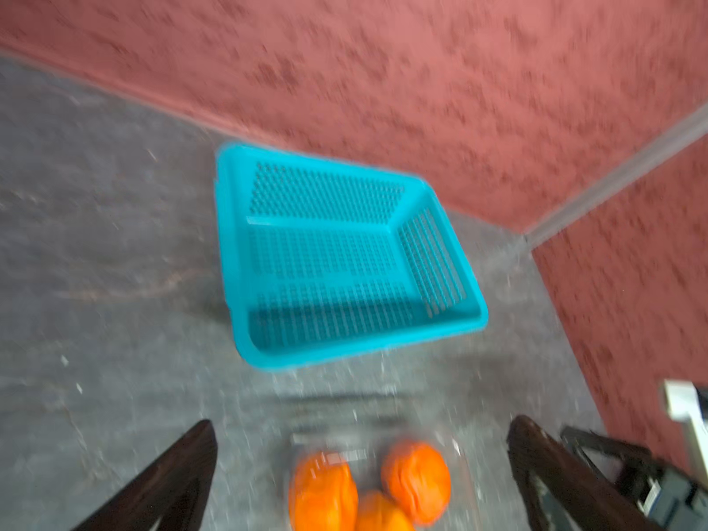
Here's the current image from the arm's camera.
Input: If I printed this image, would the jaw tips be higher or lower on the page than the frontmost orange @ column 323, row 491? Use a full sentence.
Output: In the image, the jaw tips appear higher than the frontmost orange @ column 323, row 491.
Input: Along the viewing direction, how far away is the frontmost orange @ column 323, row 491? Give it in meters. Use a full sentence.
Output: The distance between the lens and the frontmost orange @ column 323, row 491 is 0.271 m.
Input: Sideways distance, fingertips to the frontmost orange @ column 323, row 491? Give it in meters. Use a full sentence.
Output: The left-right offset of the frontmost orange @ column 323, row 491 with respect to the end effector is 0.036 m left.
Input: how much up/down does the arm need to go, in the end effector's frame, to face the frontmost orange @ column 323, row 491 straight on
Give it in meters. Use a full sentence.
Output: According to the wrist camera, the frontmost orange @ column 323, row 491 sits relative to the claw's center line at 0.208 m down.
